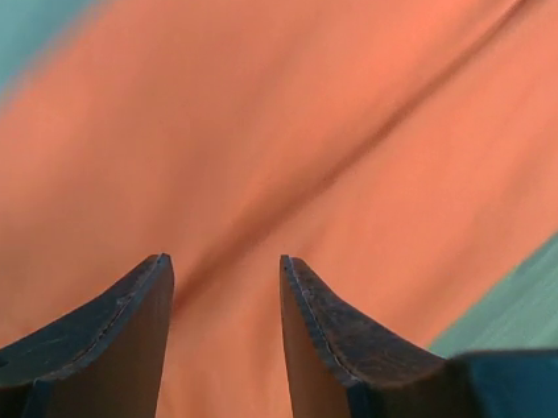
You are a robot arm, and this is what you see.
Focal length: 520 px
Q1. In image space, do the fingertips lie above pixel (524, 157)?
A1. No.

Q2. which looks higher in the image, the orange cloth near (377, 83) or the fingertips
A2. In the image, the orange cloth near (377, 83) appears higher than the fingertips.

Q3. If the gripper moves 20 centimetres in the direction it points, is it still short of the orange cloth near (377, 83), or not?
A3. no

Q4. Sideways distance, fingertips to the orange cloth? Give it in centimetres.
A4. It's 6 centimetres to the right.

